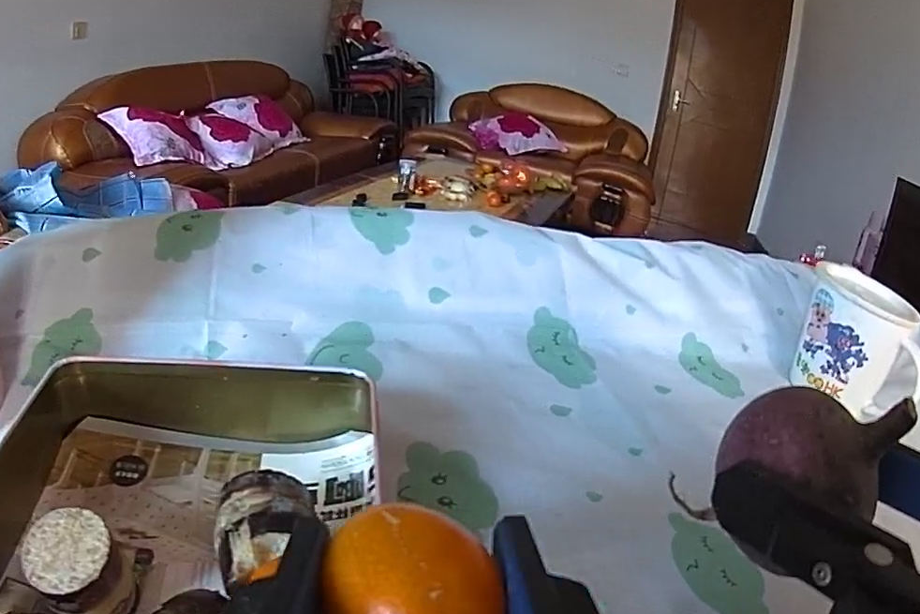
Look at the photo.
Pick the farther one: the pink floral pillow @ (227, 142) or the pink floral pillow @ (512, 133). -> the pink floral pillow @ (512, 133)
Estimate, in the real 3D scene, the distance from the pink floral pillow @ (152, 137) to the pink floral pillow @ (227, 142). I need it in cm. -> 41 cm
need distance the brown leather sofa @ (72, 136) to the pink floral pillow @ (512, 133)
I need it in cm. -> 244 cm
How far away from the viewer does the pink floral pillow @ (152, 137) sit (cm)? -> 200 cm
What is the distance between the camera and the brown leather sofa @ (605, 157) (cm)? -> 318 cm
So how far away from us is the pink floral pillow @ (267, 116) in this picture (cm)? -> 272 cm
